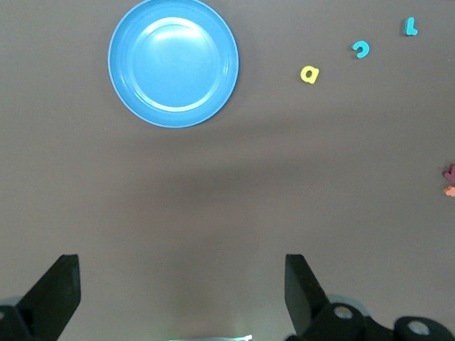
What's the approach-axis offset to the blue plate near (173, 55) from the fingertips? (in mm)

386mm

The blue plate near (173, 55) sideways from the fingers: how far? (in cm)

left: 4.0cm

